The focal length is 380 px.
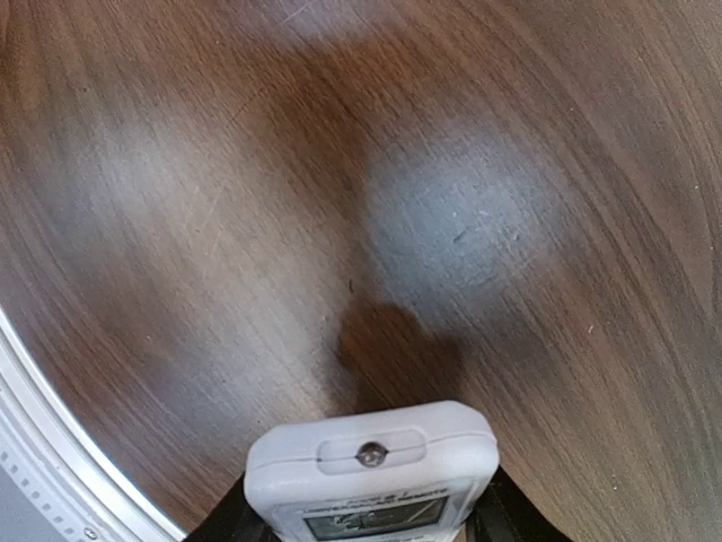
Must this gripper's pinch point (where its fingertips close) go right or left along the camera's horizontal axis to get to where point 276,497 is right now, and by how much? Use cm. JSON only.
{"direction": "left", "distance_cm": 1.7}

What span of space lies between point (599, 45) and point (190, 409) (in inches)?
8.06

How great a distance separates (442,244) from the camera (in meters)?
0.117

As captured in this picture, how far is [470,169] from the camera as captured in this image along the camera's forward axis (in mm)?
112

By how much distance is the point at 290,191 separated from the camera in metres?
0.116

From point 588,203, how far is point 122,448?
0.221 metres

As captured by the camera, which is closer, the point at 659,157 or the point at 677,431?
the point at 659,157

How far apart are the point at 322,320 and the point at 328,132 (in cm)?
6.0

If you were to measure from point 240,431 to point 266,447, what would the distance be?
0.280ft

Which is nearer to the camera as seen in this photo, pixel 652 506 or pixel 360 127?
pixel 360 127

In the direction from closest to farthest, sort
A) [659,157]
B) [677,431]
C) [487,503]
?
[487,503]
[659,157]
[677,431]

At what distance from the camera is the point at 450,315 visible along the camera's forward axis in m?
0.122

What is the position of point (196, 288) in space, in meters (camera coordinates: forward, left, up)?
(0.124, 0.059, -0.007)

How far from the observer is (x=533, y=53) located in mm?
103

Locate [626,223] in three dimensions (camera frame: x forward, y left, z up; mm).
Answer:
(112, -91, 16)

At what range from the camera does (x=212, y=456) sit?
0.458 ft

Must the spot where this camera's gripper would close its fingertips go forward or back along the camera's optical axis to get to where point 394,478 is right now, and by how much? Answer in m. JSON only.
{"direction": "back", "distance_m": 0.033}

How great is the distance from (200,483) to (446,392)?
0.387 feet

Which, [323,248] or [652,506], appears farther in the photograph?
[652,506]

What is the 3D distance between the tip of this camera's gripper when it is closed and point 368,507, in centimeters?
3.3

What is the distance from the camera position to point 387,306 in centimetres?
12.2

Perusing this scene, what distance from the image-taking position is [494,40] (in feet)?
0.337

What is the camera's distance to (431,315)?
0.122 m

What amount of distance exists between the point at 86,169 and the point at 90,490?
0.578 feet

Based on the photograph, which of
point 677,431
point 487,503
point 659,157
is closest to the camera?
point 487,503

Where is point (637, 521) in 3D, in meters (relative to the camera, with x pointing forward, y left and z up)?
(0.142, -0.150, -0.140)

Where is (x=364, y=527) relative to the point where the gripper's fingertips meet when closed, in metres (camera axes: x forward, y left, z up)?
(-0.026, 0.002, 0.001)
